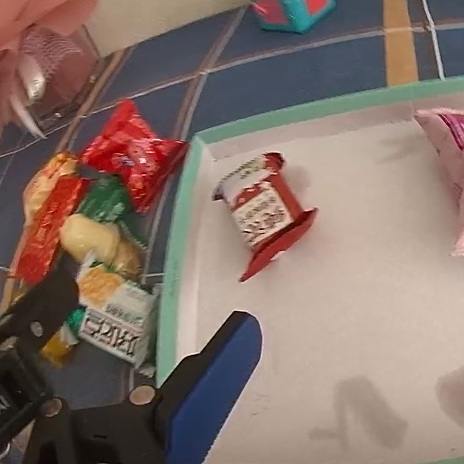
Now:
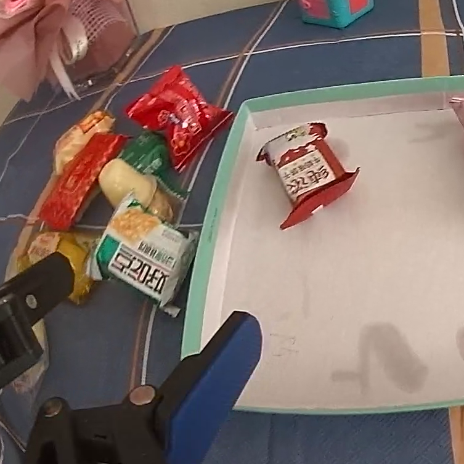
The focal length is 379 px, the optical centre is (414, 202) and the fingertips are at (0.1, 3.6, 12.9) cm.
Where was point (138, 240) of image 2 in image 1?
[104, 303]
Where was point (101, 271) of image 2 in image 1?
[75, 336]
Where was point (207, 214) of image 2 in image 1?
[167, 268]
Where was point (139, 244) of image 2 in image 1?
[106, 306]
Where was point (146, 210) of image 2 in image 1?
[110, 267]
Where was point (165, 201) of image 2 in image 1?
[129, 252]
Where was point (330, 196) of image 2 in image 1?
[289, 239]
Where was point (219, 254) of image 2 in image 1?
[184, 307]
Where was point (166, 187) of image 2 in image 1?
[130, 235]
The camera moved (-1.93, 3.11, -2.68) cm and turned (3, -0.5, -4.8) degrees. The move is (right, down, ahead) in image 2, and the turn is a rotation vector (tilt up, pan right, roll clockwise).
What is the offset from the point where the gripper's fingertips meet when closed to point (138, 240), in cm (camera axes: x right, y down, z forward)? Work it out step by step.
Same point in image 1: (104, 303)
Lens distortion: too large to triangulate
Depth ≈ 20.1 cm
Right of the camera ≈ -18.2 cm
Down from the camera ≈ 2.5 cm
Offset = (right, down, depth) - fingertips = (-18.2, 2.5, 20.1) - (0.1, 3.6, 12.9) = (-18.3, -1.1, 7.2) cm
Is that point where the fingertips would close? no
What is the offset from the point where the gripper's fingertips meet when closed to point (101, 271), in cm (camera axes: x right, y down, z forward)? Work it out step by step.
Same point in image 1: (75, 336)
Lens distortion: too large to triangulate
Depth ≈ 18.3 cm
Right of the camera ≈ -20.5 cm
Down from the camera ≈ 4.5 cm
Offset = (right, down, depth) - fingertips = (-20.5, 4.5, 18.3) - (0.1, 3.6, 12.9) = (-20.6, 0.9, 5.4) cm
Is that point where the fingertips would close? no
